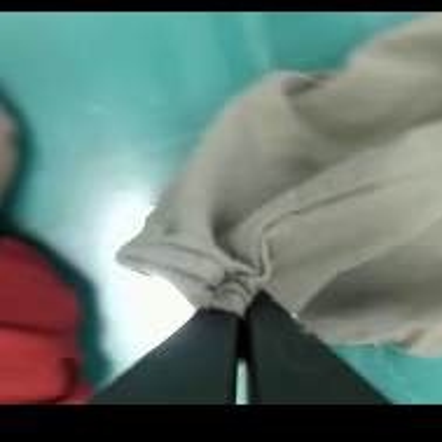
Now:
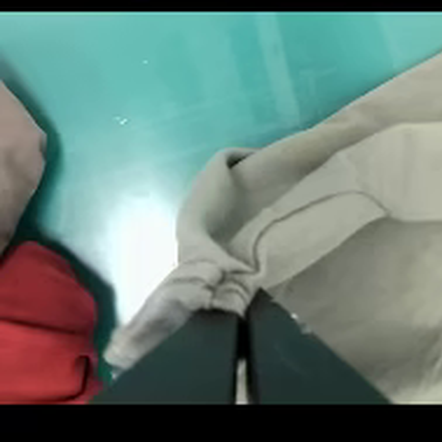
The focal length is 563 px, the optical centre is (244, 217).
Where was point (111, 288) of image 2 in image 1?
[92, 286]
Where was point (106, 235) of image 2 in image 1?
[86, 229]
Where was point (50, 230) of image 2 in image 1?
[26, 225]
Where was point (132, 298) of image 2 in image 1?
[115, 296]
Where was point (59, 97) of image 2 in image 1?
[31, 86]
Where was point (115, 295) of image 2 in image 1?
[98, 293]
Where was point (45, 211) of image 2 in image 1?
[21, 207]
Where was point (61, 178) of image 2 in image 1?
[37, 172]
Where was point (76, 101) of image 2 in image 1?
[49, 91]
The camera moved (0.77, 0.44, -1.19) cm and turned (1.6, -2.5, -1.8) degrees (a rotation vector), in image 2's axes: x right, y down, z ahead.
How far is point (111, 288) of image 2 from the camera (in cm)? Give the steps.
Same point in image 1: (92, 286)
Lens distortion: small
Corrected for the turn = (92, 286) rotated by (-1.6, 2.5, 1.8) degrees = (115, 297)
Shift in y = 297 − 288 = 9 px, too small to triangulate
Depth ≈ 45.3 cm
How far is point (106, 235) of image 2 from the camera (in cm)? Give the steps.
Same point in image 1: (86, 229)
Lens distortion: small
Corrected for the turn = (86, 229) rotated by (-1.6, 2.5, 1.8) degrees = (112, 240)
Shift in x = 112 − 106 = 6 px, too small to triangulate
Depth ≈ 45.7 cm
